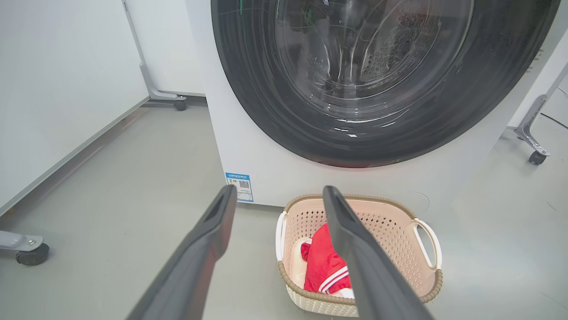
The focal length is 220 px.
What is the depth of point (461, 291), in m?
0.445
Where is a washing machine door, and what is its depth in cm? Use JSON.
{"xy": [355, 146], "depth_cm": 40.4}
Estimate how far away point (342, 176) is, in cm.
50.0
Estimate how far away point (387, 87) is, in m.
0.393
